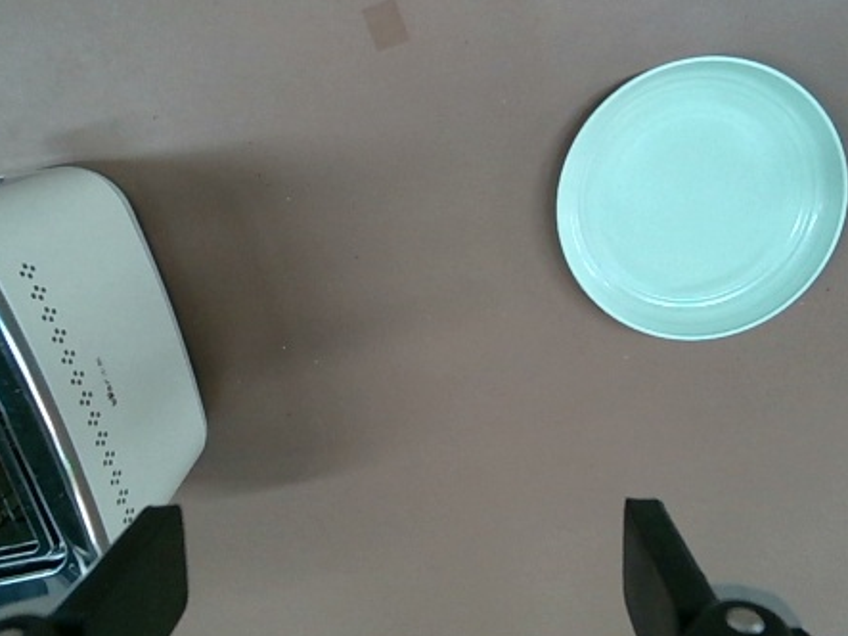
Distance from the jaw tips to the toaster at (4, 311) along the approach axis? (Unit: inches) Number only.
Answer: 8.4
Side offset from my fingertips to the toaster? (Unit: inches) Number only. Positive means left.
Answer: 8.7
